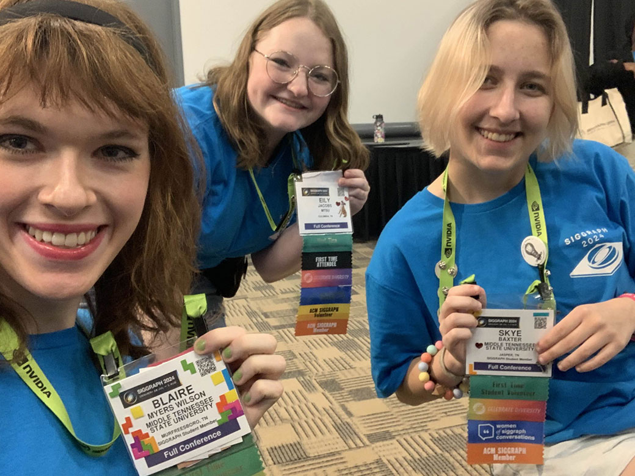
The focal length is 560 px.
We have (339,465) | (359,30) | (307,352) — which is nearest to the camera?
(339,465)

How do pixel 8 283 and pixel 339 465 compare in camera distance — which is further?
pixel 339 465

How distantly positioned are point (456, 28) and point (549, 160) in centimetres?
38

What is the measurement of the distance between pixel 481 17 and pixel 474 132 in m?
0.25

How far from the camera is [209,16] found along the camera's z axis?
559 centimetres

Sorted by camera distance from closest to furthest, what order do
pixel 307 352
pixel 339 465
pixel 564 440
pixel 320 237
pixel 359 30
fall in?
pixel 564 440 → pixel 320 237 → pixel 339 465 → pixel 307 352 → pixel 359 30

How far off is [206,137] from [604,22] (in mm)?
4034

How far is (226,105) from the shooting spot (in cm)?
166

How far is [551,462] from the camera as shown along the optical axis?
1163 millimetres

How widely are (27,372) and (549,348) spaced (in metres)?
0.90

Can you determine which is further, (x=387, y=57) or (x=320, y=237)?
(x=387, y=57)

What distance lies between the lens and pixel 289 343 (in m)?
3.40

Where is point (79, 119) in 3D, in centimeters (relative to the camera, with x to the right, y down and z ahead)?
(-31, -15, 73)

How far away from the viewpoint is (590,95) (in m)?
3.81

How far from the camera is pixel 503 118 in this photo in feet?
3.86

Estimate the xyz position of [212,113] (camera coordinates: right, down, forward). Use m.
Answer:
(-0.31, -0.37, 1.66)

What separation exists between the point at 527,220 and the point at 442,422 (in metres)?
1.49

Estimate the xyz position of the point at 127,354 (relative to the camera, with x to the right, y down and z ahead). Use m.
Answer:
(-0.32, 0.20, 0.97)

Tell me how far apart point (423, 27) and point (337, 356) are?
14.4 feet

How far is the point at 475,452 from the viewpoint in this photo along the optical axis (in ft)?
3.66

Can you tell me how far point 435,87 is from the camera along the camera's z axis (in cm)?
132

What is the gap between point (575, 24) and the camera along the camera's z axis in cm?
460

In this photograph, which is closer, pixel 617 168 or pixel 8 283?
pixel 8 283
